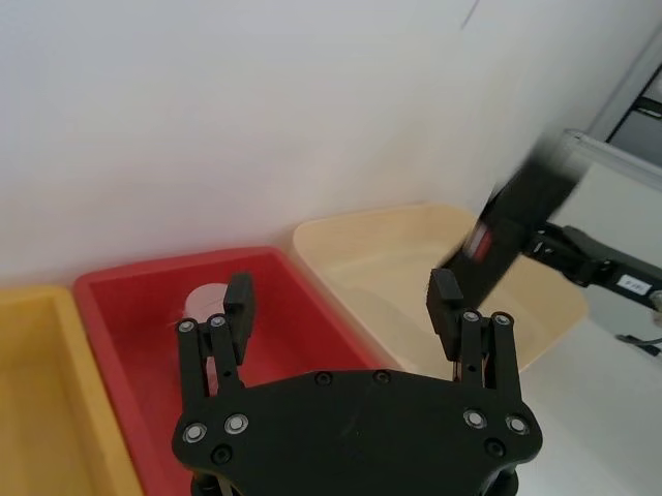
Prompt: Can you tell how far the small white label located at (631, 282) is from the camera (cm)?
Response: 31.2cm.

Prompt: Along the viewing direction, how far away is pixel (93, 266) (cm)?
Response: 30.8cm.

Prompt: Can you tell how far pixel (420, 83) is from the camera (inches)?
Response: 18.6in.

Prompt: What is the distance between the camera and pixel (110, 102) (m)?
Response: 0.251m.

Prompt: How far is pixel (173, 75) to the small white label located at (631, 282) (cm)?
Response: 36.9cm.

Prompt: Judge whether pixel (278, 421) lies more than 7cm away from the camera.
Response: Yep.

